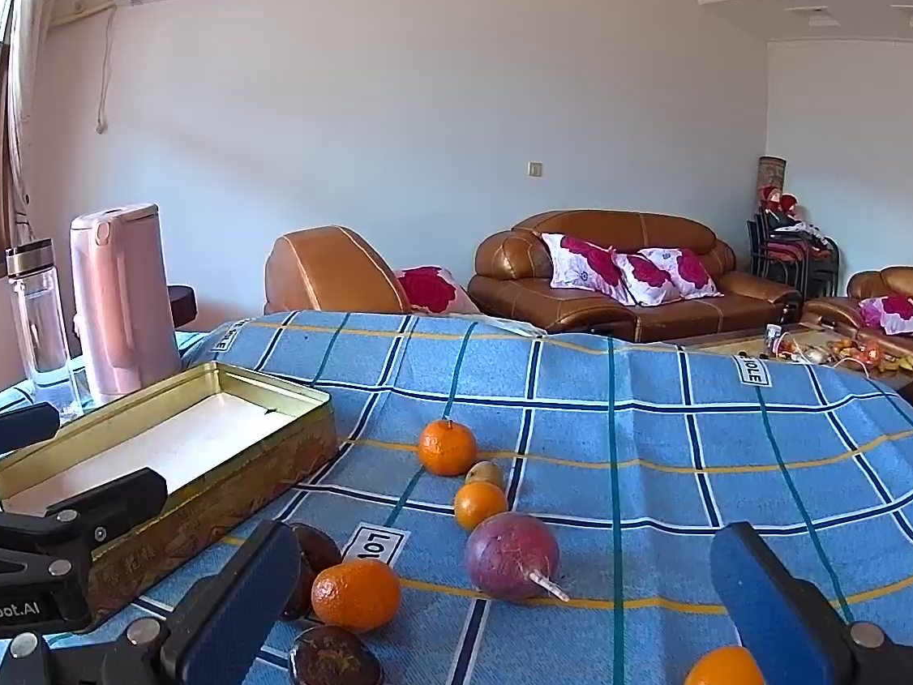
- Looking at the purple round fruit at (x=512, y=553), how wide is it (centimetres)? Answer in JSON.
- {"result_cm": 5.1}
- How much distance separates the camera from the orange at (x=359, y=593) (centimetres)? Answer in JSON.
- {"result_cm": 22.3}
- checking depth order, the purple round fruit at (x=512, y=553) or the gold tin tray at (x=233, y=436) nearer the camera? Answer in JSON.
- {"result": "purple round fruit"}
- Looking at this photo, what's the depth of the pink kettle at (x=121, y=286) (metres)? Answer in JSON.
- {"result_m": 0.401}
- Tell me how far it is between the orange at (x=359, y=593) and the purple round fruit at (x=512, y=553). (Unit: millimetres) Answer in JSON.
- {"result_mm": 82}
